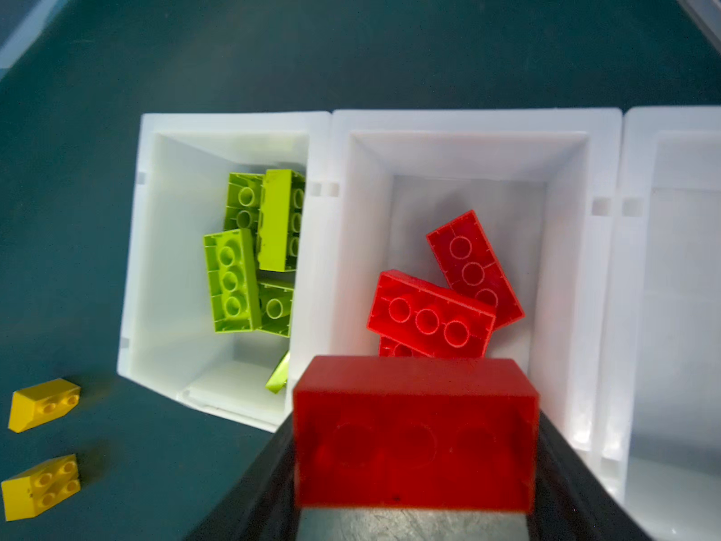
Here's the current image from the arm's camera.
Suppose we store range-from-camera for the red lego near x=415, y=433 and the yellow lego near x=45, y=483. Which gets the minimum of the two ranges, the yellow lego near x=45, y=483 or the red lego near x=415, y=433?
The red lego
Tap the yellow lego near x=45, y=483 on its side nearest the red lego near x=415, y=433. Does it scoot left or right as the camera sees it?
Left
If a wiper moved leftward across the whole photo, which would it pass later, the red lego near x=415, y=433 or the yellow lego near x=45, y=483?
The yellow lego
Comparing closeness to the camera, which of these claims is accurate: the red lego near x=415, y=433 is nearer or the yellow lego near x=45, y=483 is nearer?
The red lego is nearer
